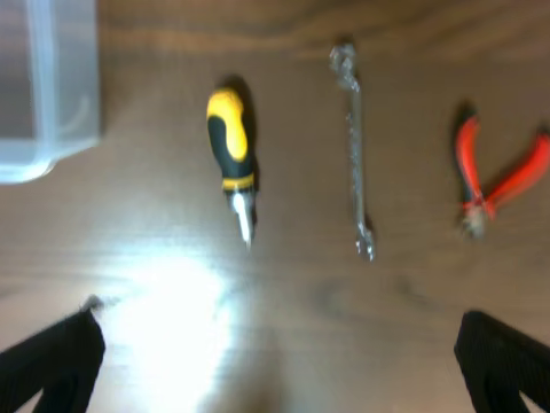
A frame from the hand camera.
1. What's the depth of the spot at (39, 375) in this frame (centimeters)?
7.1cm
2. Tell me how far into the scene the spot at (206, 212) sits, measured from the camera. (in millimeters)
303mm
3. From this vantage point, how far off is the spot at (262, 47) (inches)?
10.9in
